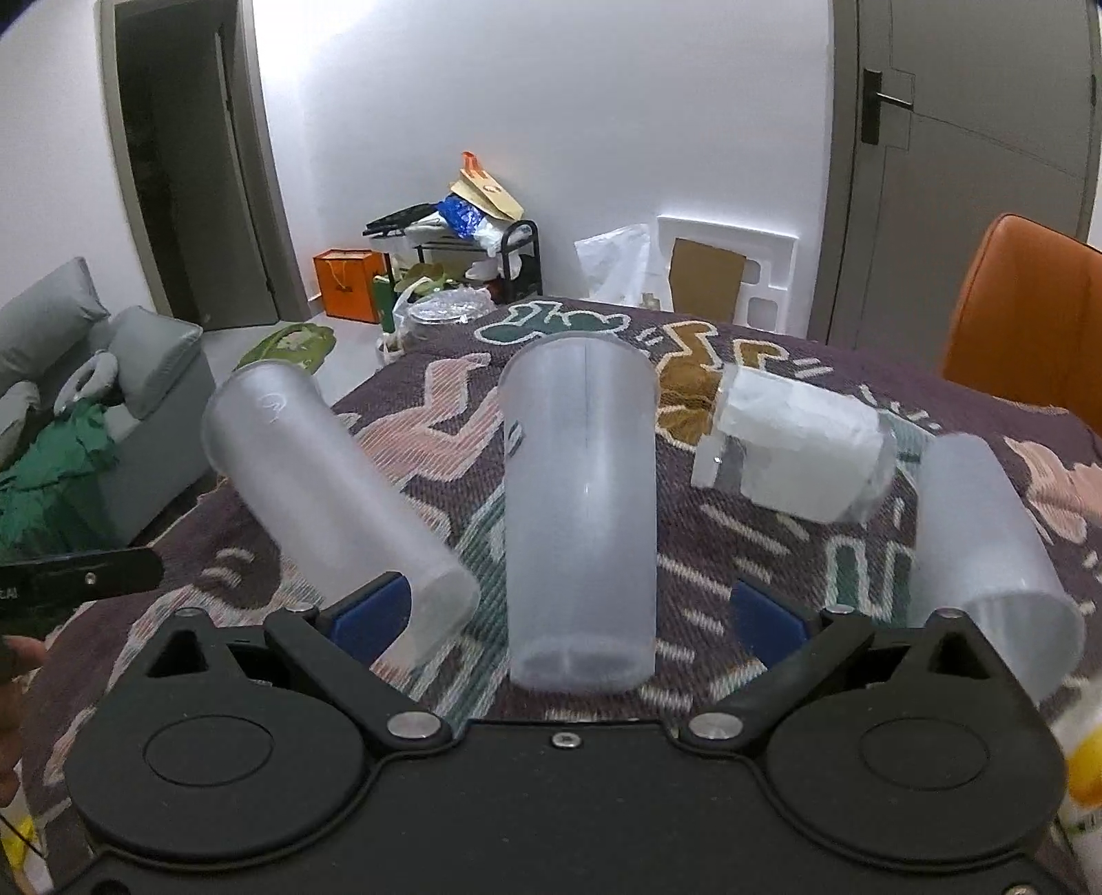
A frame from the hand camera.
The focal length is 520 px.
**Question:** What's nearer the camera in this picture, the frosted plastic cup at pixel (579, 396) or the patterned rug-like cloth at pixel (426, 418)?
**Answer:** The frosted plastic cup.

